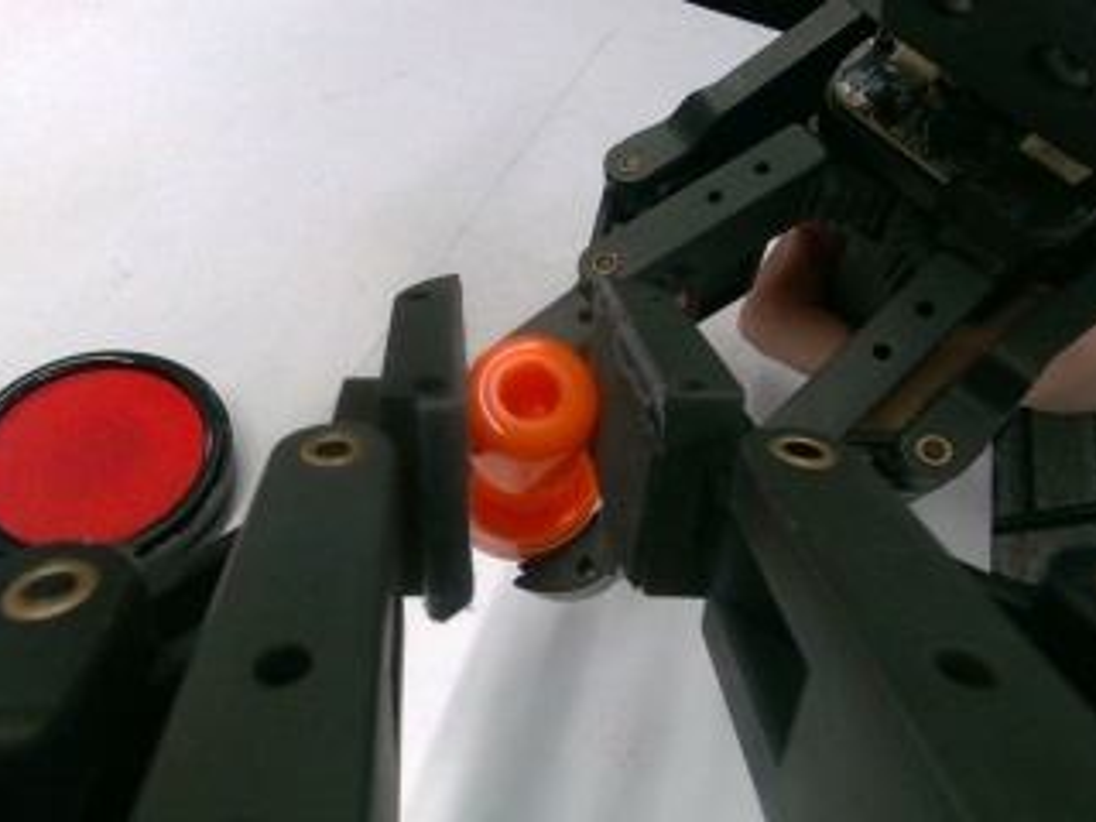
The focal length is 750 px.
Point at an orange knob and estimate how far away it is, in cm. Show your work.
Position in the image: (529, 381)
Endpoints: (534, 337), (534, 556)
Size in pixels = 556 − 337 = 219 px
Physical size ≈ 3.2 cm
Depth = focal length × physical size ÷ size in pixels = 750 × 3.2 ÷ 219 = 11.0 cm
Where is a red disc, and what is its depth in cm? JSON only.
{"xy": [90, 464], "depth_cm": 19.1}
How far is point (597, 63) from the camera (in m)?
0.37
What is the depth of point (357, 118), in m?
0.31
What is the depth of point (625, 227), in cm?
13.8
